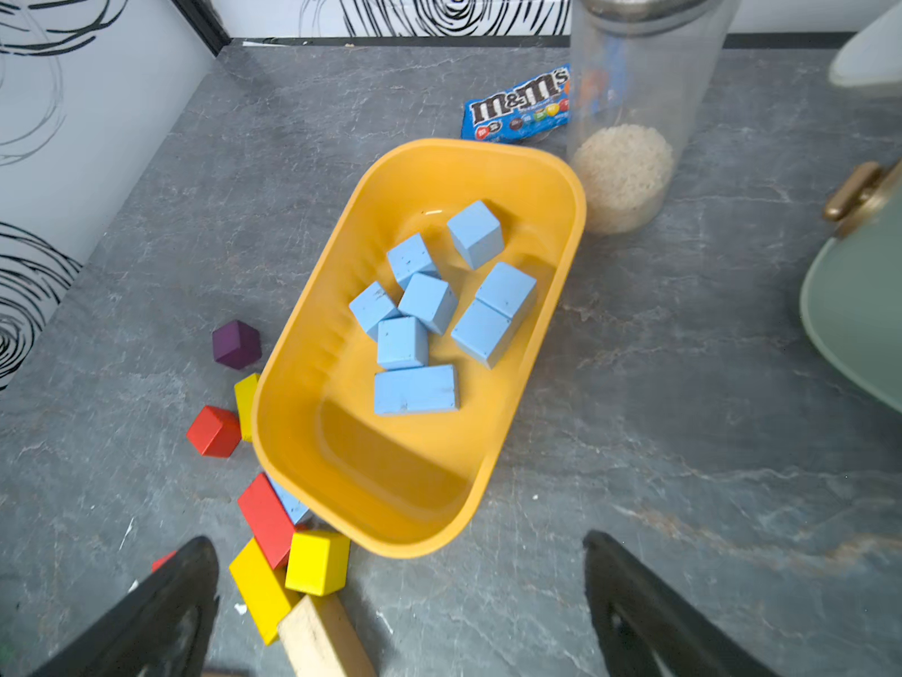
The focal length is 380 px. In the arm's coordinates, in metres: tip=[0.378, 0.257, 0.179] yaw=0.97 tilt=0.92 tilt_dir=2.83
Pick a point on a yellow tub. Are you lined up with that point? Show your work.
Yellow tub: pixel (393, 475)
Where the gripper would land if lowered straight down: (492, 529)
Error right in the picture ≈ -0.068 m
Error up in the picture ≈ 0.031 m
Picture right, in the arm's axes = (cos(yaw), sin(yaw)) = (cos(0.97), sin(0.97)) = (0.565, 0.825)
Picture up, in the arm's axes = (-sin(yaw), cos(yaw)) = (-0.825, 0.565)
Move = error right × picture right + error up × picture up = -0.068 × (0.565, 0.825) + 0.031 × (-0.825, 0.565) = (-0.064, -0.039) m
New position = tip + move = (0.378, 0.257) + (-0.064, -0.039) = (0.314, 0.218) m
Distance to move = √((-0.064)² + (-0.039)²) = 0.075 m
Lined up (within 0.02 m)? 0.075 ≥ 0.02, so no
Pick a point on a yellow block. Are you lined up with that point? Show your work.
Yellow block: pixel (318, 548)
Where the gripper would land if lowered straight down: (492, 529)
Error right in the picture ≈ -0.109 m
Error up in the picture ≈ -0.012 m
Picture right, in the arm's axes = (cos(yaw), sin(yaw)) = (cos(0.97), sin(0.97)) = (0.565, 0.825)
Picture up, in the arm's axes = (-sin(yaw), cos(yaw)) = (-0.825, 0.565)
Move = error right × picture right + error up × picture up = -0.109 × (0.565, 0.825) + (-0.012) × (-0.825, 0.565) = (-0.052, -0.097) m
New position = tip + move = (0.378, 0.257) + (-0.052, -0.097) = (0.326, 0.160) m
Distance to move = √((-0.052)² + (-0.097)²) = 0.110 m
Lined up (within 0.02 m)? 0.110 ≥ 0.02, so no
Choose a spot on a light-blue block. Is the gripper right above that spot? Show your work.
Light-blue block: pixel (412, 391)
Where the gripper would land if lowered straight down: (492, 529)
Error right in the picture ≈ -0.048 m
Error up in the picture ≈ 0.084 m
Picture right, in the arm's axes = (cos(yaw), sin(yaw)) = (cos(0.97), sin(0.97)) = (0.565, 0.825)
Picture up, in the arm's axes = (-sin(yaw), cos(yaw)) = (-0.825, 0.565)
Move = error right × picture right + error up × picture up = -0.048 × (0.565, 0.825) + 0.084 × (-0.825, 0.565) = (-0.096, 0.008) m
New position = tip + move = (0.378, 0.257) + (-0.096, 0.008) = (0.282, 0.265) m
Distance to move = √((-0.096)² + 0.008²) = 0.096 m
Lined up (within 0.02 m)? 0.096 ≥ 0.02, so no
